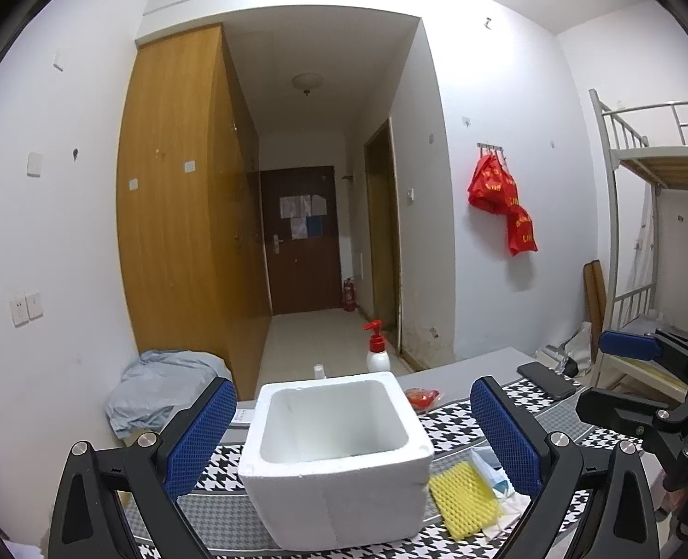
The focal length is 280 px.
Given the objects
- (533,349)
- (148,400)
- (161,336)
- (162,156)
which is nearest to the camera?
(148,400)

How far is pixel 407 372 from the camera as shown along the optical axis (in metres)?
2.099

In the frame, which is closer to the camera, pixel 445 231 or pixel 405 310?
pixel 445 231

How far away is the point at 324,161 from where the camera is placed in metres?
3.798

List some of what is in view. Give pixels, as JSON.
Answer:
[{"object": "white foam box", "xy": [336, 458]}, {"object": "yellow foam net", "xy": [463, 491]}]

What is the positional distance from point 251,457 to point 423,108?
1901mm

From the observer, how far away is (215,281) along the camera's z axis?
4.498ft

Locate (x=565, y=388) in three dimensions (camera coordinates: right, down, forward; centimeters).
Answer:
(48.5, 23.1, 44.6)

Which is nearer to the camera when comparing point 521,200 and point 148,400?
point 148,400

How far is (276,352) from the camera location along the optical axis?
8.881ft

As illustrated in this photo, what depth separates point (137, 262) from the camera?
4.092 ft

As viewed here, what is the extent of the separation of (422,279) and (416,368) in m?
0.699

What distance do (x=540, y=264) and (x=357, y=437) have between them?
180.3 cm

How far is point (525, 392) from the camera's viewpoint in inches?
19.41

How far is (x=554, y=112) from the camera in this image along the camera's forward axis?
56.90 inches

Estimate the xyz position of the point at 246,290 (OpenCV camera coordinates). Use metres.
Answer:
(-0.797, 0.086, 2.227)

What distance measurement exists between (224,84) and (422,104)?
1.305 metres

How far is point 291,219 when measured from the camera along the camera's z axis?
384.8 cm
